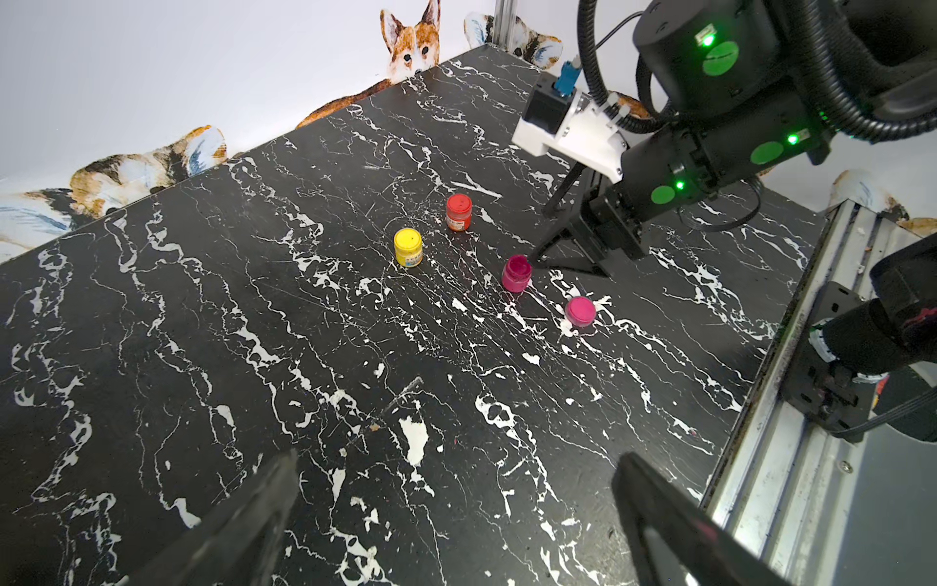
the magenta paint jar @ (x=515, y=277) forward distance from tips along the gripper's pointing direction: 284 millimetres
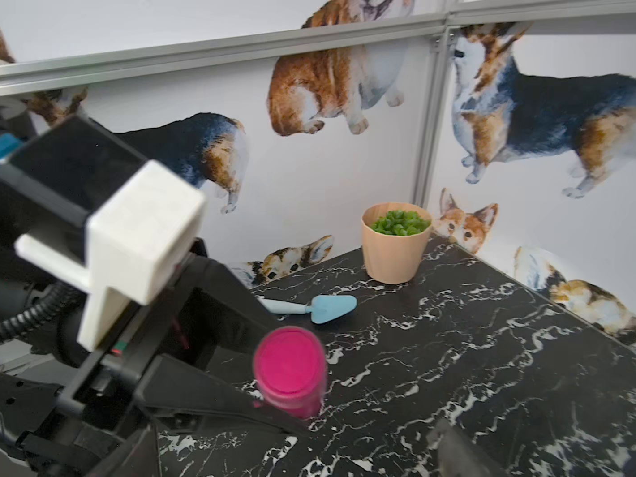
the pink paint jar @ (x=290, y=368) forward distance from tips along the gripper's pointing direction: 31 millimetres
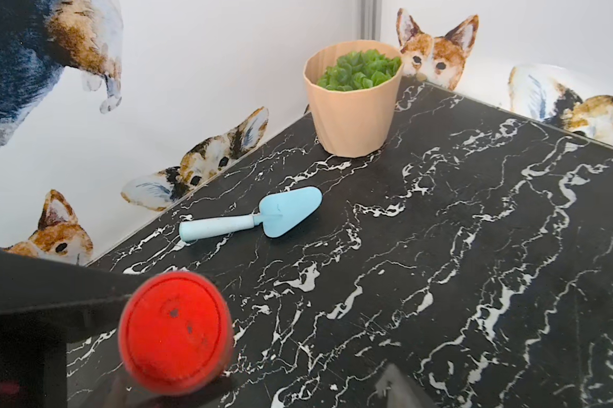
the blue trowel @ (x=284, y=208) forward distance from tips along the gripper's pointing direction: 365 millimetres
